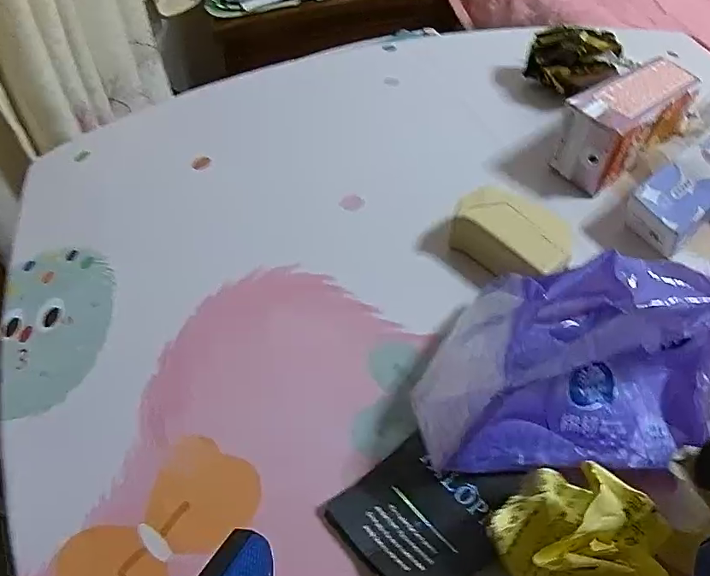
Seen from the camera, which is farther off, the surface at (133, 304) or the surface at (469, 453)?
the surface at (133, 304)

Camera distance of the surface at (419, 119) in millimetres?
308mm

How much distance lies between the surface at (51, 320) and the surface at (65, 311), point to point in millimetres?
9mm

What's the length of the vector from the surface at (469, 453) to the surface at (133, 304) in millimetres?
165mm

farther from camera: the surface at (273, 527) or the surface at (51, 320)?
the surface at (51, 320)

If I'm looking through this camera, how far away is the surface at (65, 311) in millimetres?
237mm

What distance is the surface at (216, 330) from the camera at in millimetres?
219mm

